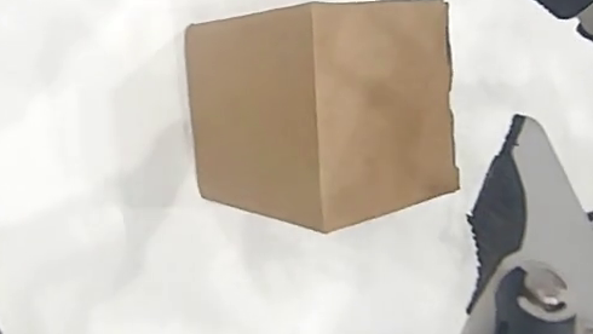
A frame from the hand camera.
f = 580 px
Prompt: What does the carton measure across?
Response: ~10.9 cm

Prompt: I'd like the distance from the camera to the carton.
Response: ~20.0 cm

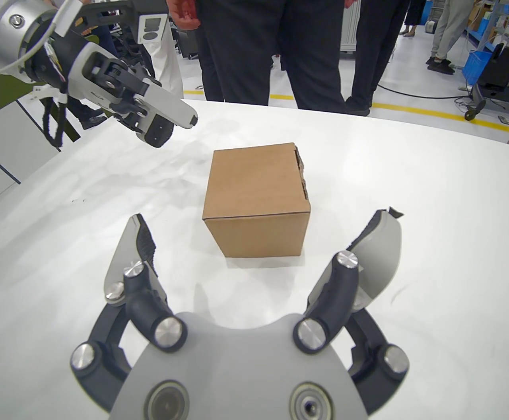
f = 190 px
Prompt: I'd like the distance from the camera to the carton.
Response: ~15.0 cm

